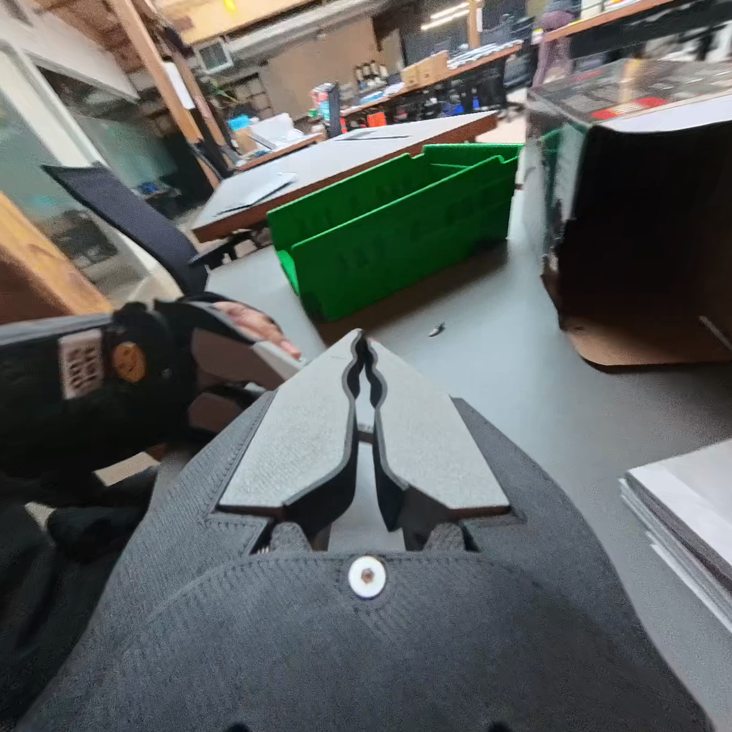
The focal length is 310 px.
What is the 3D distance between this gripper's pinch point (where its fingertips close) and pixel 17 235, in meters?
0.983

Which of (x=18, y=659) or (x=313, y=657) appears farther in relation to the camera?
(x=18, y=659)

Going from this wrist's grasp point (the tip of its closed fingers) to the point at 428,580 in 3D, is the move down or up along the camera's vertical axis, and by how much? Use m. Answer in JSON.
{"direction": "down", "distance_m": 0.049}

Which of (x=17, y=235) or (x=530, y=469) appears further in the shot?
(x=17, y=235)

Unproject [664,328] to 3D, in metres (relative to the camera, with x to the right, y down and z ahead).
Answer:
(0.222, -0.028, 0.228)

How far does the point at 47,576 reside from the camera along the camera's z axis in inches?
9.31

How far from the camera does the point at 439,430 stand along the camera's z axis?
0.273 feet

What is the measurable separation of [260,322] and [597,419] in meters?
0.231

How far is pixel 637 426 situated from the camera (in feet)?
0.610

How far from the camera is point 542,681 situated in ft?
0.131

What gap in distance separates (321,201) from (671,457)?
0.490 m

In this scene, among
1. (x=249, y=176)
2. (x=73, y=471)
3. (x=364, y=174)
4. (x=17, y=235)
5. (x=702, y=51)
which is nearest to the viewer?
(x=73, y=471)

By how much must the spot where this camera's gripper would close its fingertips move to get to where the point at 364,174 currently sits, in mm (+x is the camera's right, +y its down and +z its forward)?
(-2, -283, 322)

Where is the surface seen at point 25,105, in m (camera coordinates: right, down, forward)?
(-3.468, -2.653, 3.127)

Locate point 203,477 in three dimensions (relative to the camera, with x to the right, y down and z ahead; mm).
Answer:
(-37, 25, 70)

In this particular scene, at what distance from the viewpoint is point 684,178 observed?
0.226 meters

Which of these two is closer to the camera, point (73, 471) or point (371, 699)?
point (371, 699)

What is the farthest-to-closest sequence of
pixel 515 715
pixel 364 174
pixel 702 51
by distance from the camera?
pixel 702 51 → pixel 364 174 → pixel 515 715

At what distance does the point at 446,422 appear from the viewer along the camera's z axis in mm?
86

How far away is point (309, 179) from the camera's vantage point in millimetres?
735

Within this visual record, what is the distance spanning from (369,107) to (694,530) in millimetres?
4832

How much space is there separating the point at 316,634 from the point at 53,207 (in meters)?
4.843

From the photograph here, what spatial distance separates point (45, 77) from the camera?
384.6 cm

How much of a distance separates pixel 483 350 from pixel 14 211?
1072mm

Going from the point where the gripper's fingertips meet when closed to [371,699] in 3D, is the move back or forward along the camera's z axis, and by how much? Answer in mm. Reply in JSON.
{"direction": "back", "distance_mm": 114}

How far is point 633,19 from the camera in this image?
1.392 meters

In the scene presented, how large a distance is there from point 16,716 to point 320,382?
273mm
